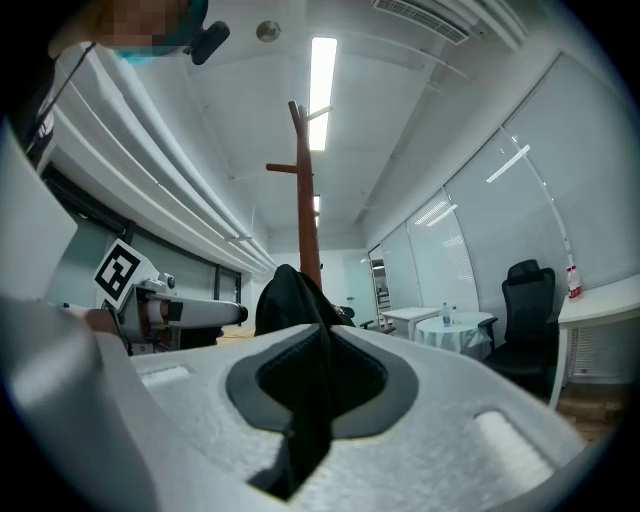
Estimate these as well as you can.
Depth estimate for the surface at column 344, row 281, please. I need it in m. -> 4.525m
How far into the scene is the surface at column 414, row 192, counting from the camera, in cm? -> 237.8cm
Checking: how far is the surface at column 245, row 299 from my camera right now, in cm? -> 332.2cm
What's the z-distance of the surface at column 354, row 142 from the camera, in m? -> 2.169m
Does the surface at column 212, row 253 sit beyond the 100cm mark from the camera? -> yes
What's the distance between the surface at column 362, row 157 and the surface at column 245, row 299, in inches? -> 156.3in
